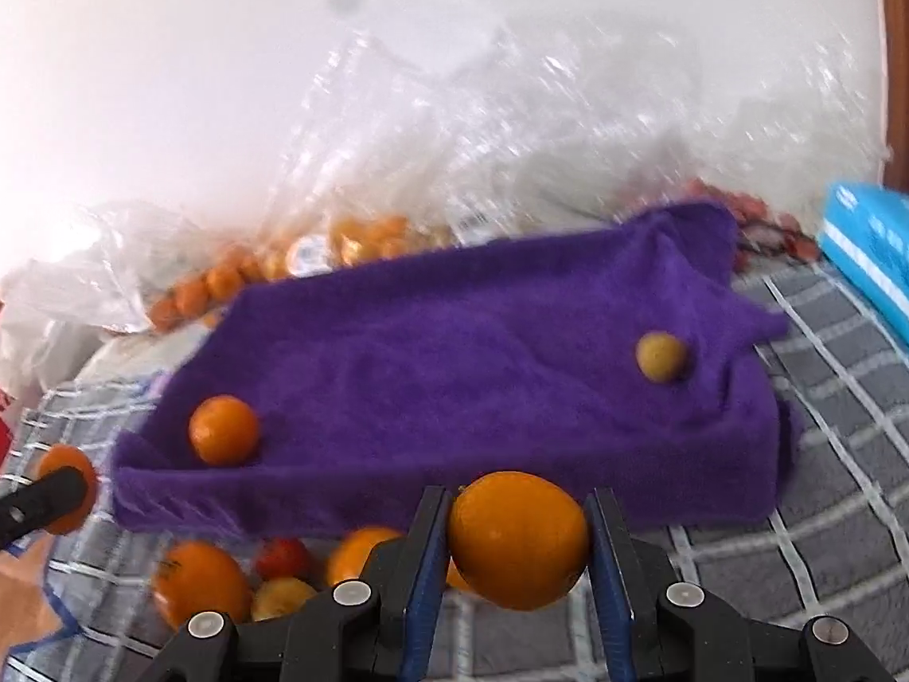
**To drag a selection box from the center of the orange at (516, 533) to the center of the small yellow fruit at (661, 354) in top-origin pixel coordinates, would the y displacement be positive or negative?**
negative

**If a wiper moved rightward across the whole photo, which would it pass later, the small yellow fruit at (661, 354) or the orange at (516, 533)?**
the small yellow fruit

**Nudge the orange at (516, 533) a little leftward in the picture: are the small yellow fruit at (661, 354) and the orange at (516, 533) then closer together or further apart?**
further apart

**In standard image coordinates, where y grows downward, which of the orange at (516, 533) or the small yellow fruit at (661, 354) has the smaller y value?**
the small yellow fruit

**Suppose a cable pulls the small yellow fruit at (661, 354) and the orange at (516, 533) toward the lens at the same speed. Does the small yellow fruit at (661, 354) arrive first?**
no

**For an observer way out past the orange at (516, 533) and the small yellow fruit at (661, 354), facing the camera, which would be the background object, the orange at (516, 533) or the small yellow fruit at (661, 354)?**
the orange

